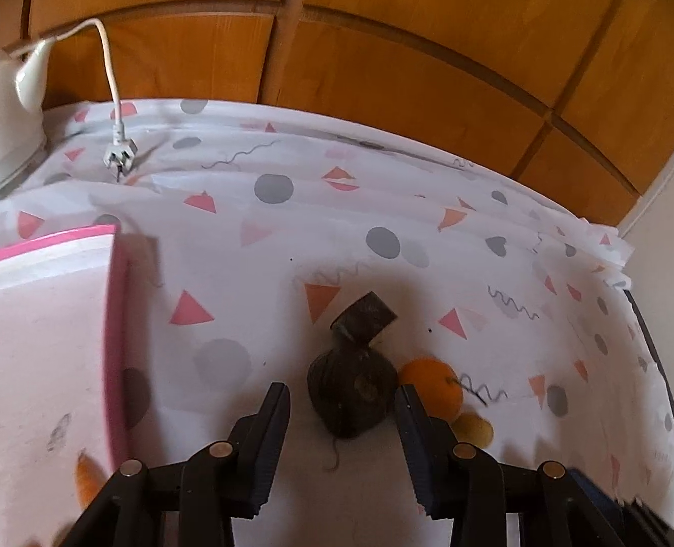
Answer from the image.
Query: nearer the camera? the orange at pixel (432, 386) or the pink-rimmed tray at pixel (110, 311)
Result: the pink-rimmed tray
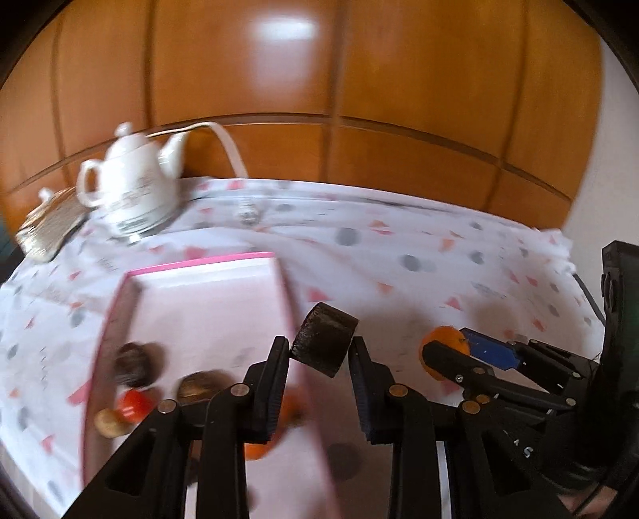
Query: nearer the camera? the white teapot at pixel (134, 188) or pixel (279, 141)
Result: the white teapot at pixel (134, 188)
